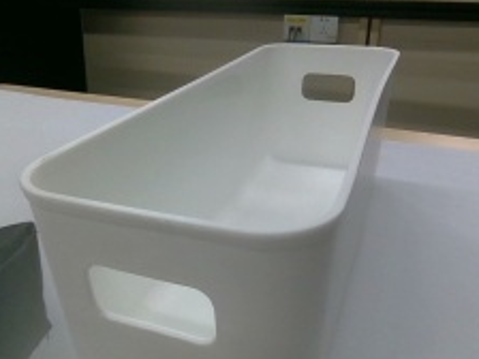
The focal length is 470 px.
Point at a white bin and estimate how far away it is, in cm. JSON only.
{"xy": [189, 201], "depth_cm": 26.2}
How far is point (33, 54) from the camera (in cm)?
148.3
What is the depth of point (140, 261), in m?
0.13
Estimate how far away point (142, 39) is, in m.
1.68
